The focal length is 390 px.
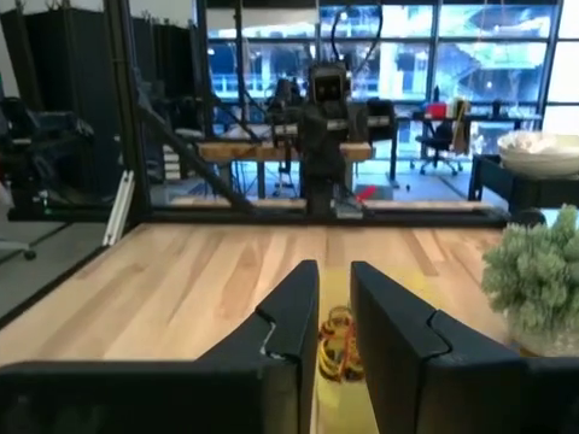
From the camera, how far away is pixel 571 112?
436.8 cm

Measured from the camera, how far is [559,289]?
325 mm

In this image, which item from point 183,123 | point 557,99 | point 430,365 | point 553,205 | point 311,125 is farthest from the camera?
point 557,99

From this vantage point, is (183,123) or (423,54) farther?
(423,54)

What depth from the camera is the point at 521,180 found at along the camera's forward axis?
118.2 cm

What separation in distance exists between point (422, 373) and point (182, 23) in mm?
4182

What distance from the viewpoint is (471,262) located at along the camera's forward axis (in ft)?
1.998

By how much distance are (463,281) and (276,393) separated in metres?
0.580

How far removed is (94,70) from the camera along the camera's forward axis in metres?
3.299

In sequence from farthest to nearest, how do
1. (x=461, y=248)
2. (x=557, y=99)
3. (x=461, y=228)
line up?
(x=557, y=99) > (x=461, y=228) > (x=461, y=248)

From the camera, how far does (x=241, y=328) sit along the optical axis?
0.222 ft

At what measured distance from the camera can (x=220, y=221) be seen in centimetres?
79.4

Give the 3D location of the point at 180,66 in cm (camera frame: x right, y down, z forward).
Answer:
(-95.6, -131.8, 347.6)

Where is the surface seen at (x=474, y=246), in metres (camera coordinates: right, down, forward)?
(0.323, 0.052, 0.673)

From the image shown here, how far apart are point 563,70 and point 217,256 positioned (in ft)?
17.023

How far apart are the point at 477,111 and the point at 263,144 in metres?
3.472

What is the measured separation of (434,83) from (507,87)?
2.751ft

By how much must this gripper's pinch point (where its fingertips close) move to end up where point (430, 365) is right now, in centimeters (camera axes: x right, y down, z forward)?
(0.6, 0.5, -4.9)

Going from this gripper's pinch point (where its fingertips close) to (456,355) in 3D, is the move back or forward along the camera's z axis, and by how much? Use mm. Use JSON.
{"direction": "back", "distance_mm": 49}

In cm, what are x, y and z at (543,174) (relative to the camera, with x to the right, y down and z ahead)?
(78.8, -13.3, 118.1)

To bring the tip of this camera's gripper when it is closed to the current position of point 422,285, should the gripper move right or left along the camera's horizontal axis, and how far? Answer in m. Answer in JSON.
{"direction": "right", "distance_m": 0.171}

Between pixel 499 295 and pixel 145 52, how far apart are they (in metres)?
3.587

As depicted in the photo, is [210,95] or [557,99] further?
[557,99]

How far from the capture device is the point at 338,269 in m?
0.587

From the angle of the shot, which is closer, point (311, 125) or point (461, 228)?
point (311, 125)

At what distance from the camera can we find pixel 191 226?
789mm

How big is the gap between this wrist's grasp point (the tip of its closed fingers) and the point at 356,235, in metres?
0.628
